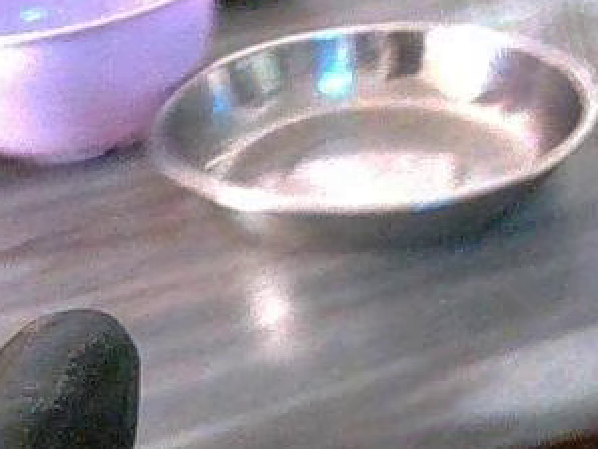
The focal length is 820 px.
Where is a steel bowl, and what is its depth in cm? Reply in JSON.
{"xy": [373, 123], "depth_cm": 32.9}
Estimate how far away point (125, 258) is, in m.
0.277
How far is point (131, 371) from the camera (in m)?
0.099
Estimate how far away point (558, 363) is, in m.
0.222
